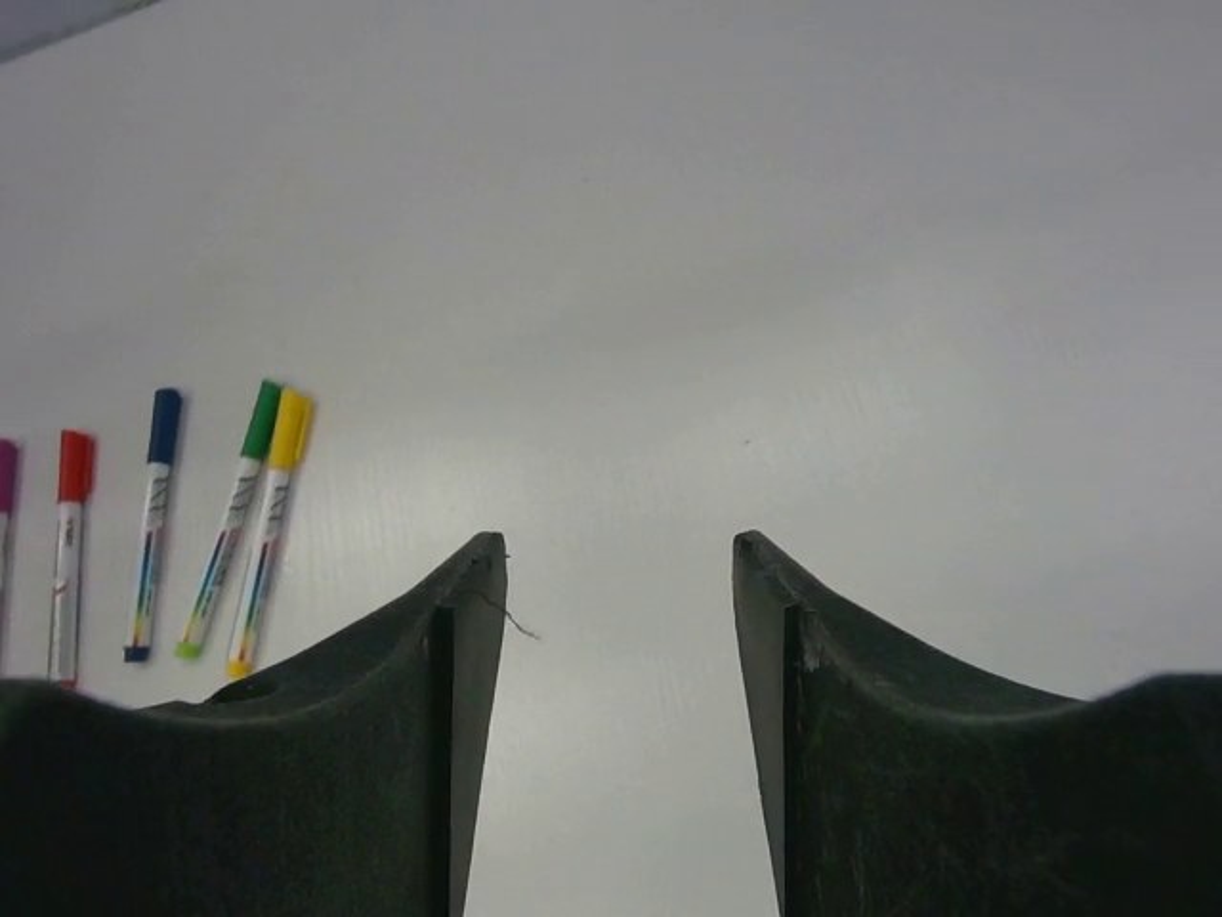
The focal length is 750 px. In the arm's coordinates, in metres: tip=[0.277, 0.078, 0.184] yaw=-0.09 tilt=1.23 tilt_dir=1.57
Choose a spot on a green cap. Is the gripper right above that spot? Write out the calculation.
Green cap: pixel (256, 444)
Where the gripper would land: (723, 635)
Gap right in the picture ~ -0.230 m
Gap up in the picture ~ 0.098 m
Picture right, in the arm's axes = (cos(yaw), sin(yaw)) = (cos(-0.09), sin(-0.09)) = (0.996, -0.090)
Picture up, in the arm's axes = (-sin(yaw), cos(yaw)) = (0.090, 0.996)
Move = gap right * picture right + gap up * picture up = -0.230 * (0.996, -0.090) + 0.098 * (0.090, 0.996) = (-0.220, 0.118) m
Goal = tip + move = (0.277, 0.078) + (-0.220, 0.118) = (0.057, 0.196) m
Distance to move = sqrt((-0.220)**2 + 0.118**2) = 0.250 m
Lined up (within 0.02 m)? 0.250 >= 0.02, so no
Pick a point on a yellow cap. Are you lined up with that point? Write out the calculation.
Yellow cap: pixel (294, 411)
Where the gripper would land: (723, 635)
Gap right in the picture ~ -0.209 m
Gap up in the picture ~ 0.113 m
Picture right, in the arm's axes = (cos(yaw), sin(yaw)) = (cos(-0.09), sin(-0.09)) = (0.996, -0.090)
Picture up, in the arm's axes = (-sin(yaw), cos(yaw)) = (0.090, 0.996)
Move = gap right * picture right + gap up * picture up = -0.209 * (0.996, -0.090) + 0.113 * (0.090, 0.996) = (-0.198, 0.131) m
Goal = tip + move = (0.277, 0.078) + (-0.198, 0.131) = (0.079, 0.209) m
Distance to move = sqrt((-0.198)**2 + 0.131**2) = 0.237 m
Lined up (within 0.02 m)? 0.237 >= 0.02, so no
